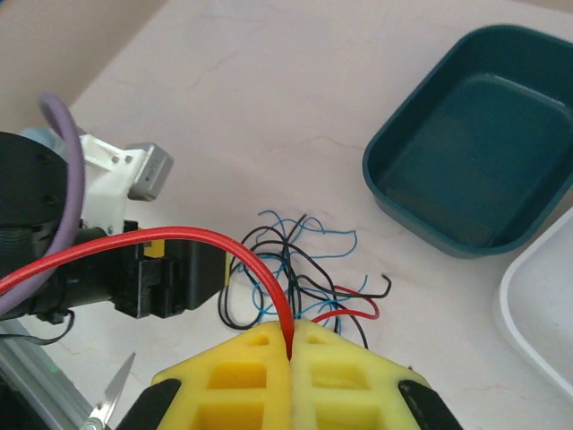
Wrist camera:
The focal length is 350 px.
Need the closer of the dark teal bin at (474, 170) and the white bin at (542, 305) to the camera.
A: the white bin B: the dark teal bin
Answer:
A
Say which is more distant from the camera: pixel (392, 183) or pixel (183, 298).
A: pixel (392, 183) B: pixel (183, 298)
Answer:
A
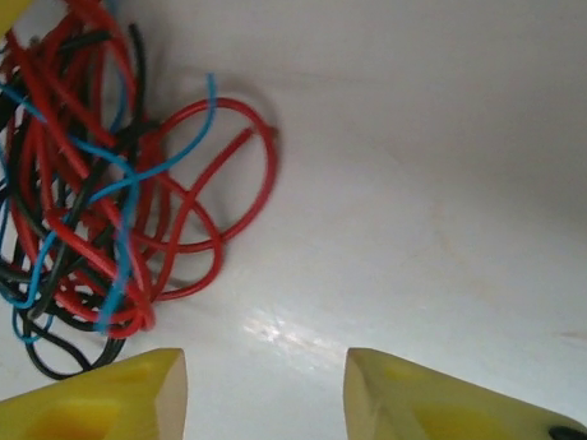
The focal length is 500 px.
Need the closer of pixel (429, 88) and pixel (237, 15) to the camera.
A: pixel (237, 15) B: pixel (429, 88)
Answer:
B
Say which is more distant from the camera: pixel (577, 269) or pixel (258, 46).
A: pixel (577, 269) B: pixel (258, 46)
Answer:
B
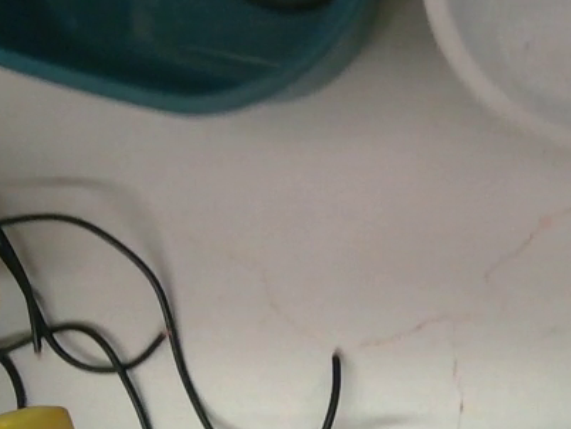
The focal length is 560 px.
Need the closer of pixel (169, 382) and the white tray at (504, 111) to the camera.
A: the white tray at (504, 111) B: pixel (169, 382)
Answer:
A
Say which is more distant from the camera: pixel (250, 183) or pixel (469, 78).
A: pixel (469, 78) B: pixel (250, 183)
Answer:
B
